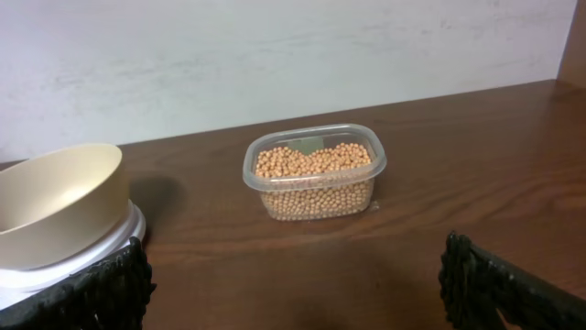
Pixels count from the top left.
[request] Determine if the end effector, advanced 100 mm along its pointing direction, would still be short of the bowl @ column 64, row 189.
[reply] yep
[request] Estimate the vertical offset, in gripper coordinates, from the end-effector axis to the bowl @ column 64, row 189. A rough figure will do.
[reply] 115 mm down
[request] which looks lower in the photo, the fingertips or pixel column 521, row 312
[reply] pixel column 521, row 312
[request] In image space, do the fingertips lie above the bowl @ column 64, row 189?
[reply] nope
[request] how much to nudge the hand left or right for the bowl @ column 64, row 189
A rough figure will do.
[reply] 291 mm to the left
